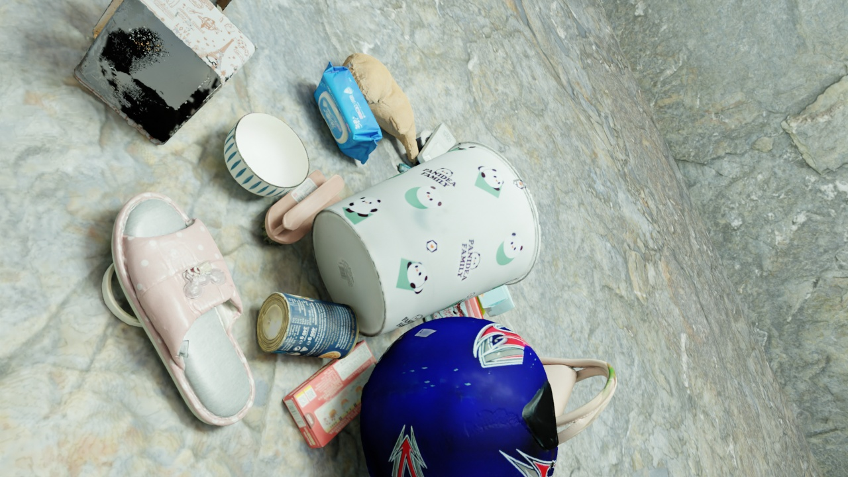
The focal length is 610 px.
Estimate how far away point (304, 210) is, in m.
0.82
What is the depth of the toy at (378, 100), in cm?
108.5
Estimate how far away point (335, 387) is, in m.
0.80
